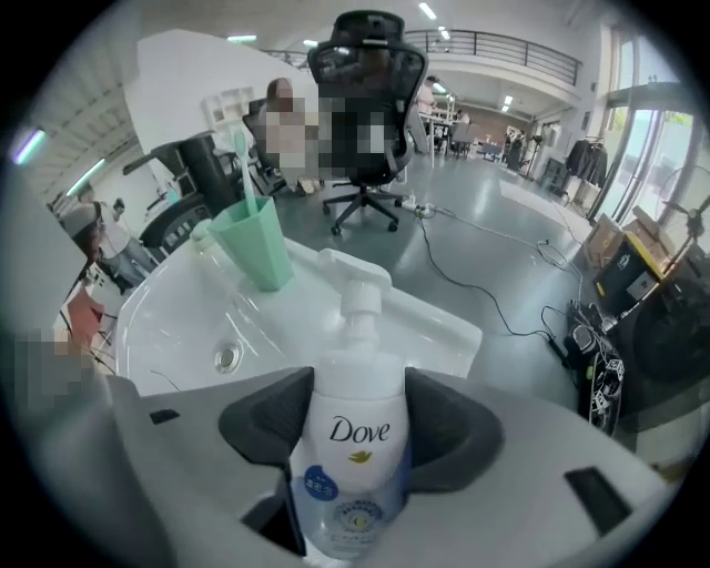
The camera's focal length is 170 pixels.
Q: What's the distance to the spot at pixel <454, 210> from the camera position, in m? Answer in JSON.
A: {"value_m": 1.318}
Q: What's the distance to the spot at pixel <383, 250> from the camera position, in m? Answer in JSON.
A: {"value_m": 1.001}
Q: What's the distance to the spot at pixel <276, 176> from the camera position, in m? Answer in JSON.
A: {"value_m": 2.401}
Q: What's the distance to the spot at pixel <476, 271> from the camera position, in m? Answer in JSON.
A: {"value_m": 0.871}
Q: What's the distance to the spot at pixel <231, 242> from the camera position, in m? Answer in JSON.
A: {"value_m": 0.141}
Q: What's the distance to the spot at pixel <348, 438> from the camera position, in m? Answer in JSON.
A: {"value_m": 0.067}
